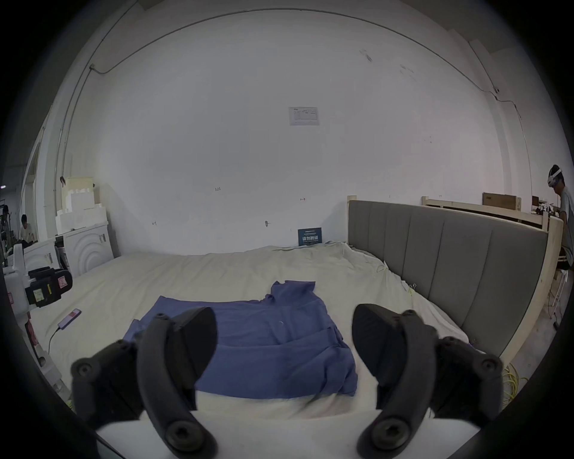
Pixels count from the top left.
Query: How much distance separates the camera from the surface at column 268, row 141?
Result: 1.105 m
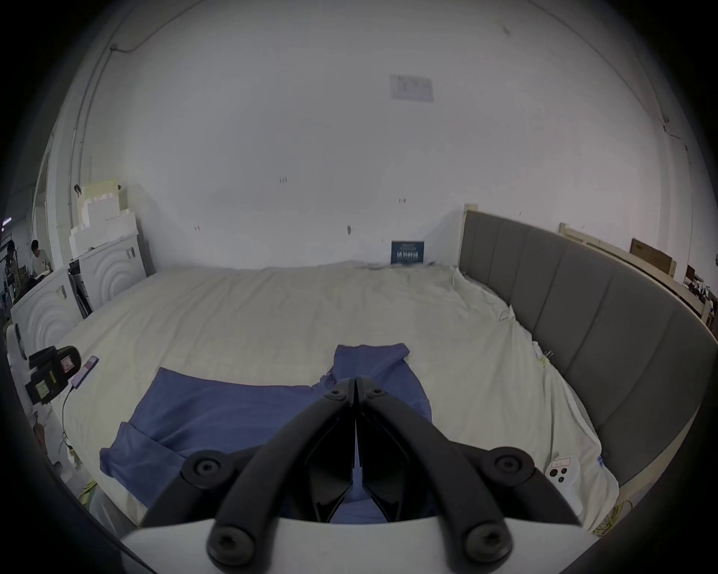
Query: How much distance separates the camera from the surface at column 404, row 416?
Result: 0.069 m
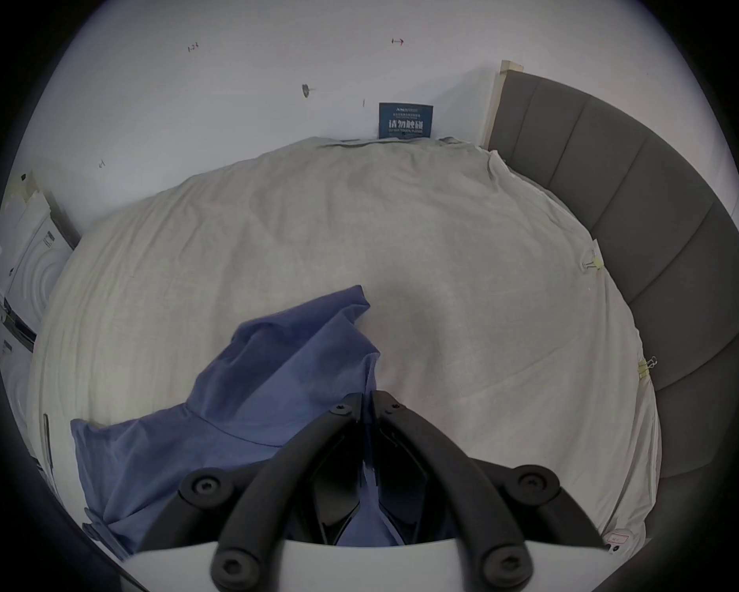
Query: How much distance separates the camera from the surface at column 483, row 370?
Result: 0.193 m
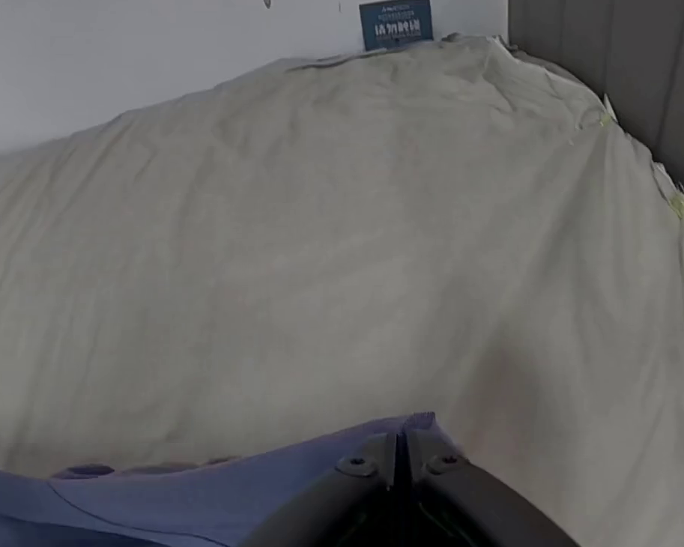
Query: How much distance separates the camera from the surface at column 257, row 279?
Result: 0.436 m
